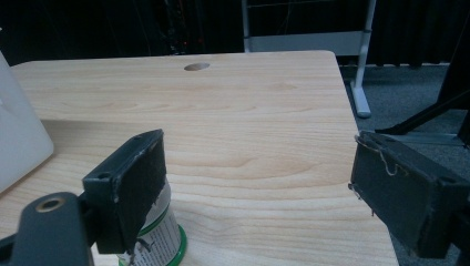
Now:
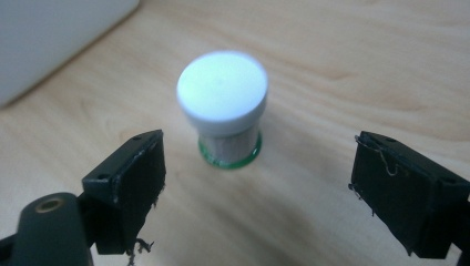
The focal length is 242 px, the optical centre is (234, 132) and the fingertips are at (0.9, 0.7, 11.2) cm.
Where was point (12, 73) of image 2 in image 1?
out of view
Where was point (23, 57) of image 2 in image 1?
out of view
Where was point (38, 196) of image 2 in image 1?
out of view
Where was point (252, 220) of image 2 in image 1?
out of view
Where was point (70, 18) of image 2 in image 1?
out of view
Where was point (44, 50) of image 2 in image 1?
out of view
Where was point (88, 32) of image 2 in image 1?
out of view
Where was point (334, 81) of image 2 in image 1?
[240, 167]
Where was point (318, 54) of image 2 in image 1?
[222, 152]
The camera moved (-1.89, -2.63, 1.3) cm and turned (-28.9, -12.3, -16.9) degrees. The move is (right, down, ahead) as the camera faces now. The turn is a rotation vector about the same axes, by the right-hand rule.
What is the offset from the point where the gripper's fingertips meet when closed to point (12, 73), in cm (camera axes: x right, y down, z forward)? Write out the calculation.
In image 1: out of view, so can't triangulate
Estimated depth: about 17.0 cm
Right of the camera = (x - centre x) * depth / focal length = (12 - 234) * 17.0 / 242 = -15.6 cm
Down from the camera = (y - centre y) * depth / focal length = (73 - 132) * 17.0 / 242 = -4.1 cm
From the fingertips = (right, down, depth) - fingertips = (-15.6, -4.1, 17.0) - (0.9, 0.7, 11.2) = (-16.5, -4.8, 5.8) cm
If I closed now, would that point be between the fingertips? no
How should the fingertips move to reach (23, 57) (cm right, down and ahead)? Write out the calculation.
In image 1: out of view, so can't triangulate
Estimated depth: about 17.1 cm
Right of the camera: about -15.1 cm
Down from the camera: about -5.4 cm
From the fingertips = (right, down, depth) - fingertips = (-15.1, -5.4, 17.1) - (0.9, 0.7, 11.2) = (-16.0, -6.1, 5.9) cm
If I closed now, would that point be between the fingertips? no
